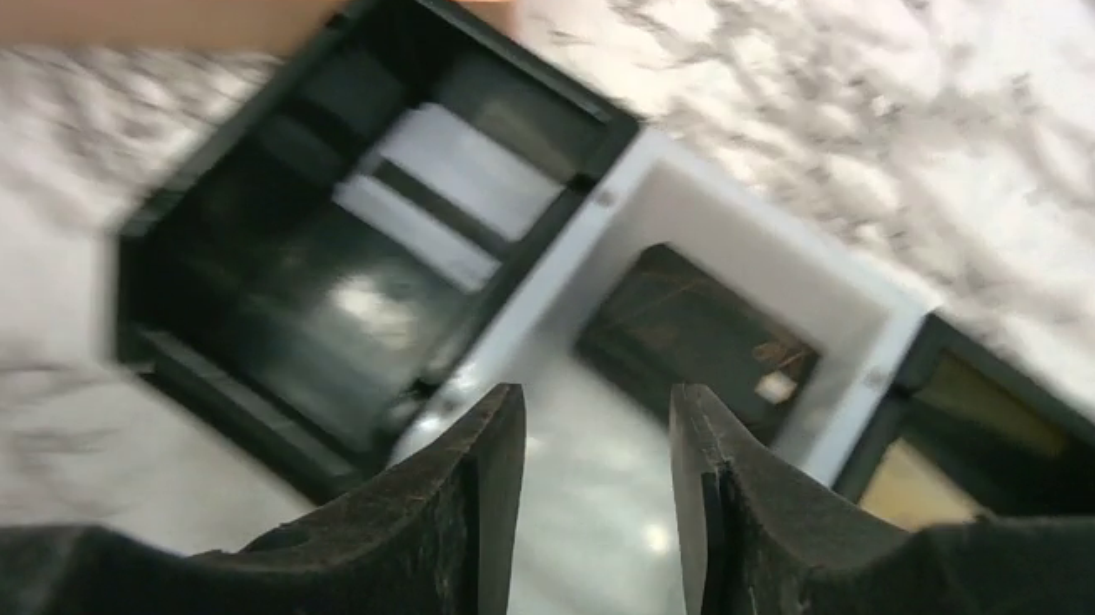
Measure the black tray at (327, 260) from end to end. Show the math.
Physical span ≈ 17.6 cm
Edge pixels: (199, 416), (493, 30)
Span in pixels = √((493 − 199)² + (416 − 30)²) = 485 px
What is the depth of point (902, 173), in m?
0.36
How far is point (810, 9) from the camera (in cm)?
38.4
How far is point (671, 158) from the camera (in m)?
0.26
